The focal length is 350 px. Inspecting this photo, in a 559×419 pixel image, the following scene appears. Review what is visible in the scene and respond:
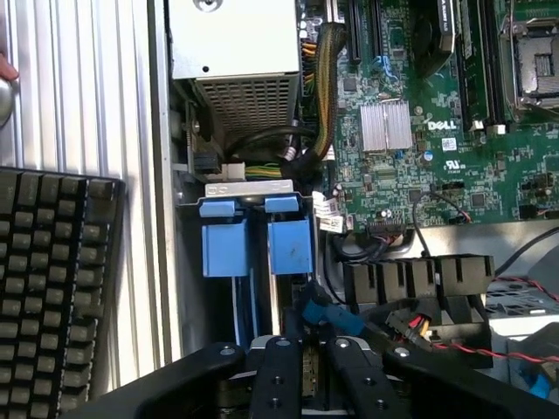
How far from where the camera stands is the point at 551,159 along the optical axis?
1.039 feet

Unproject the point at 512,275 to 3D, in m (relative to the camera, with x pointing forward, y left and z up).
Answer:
(0.312, -0.214, -0.057)

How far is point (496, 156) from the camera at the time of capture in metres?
0.32

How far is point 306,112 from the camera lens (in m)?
0.31

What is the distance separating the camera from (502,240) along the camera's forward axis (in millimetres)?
323

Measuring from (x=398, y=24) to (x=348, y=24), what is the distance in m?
0.05

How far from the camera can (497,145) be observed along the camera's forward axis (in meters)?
0.32

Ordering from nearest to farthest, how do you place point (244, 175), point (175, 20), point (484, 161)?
1. point (175, 20)
2. point (244, 175)
3. point (484, 161)

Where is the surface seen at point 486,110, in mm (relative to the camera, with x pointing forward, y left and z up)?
(285, -174, 86)

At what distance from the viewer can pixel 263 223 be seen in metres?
0.20

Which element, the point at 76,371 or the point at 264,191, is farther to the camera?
the point at 76,371

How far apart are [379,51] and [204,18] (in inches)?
7.85

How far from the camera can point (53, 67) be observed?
0.34 metres

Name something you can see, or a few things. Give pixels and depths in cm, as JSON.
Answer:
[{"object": "green board", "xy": [419, 131], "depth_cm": 31.6}, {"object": "disk", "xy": [288, 249], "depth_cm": 17.4}, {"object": "keyboard", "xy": [52, 279], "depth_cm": 29.3}, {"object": "silver box", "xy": [237, 52], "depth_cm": 16.8}]

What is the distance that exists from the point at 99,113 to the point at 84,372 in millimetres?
241

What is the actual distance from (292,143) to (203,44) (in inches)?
6.38

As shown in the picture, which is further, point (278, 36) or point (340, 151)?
point (340, 151)

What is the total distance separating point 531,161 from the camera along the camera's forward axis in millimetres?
316
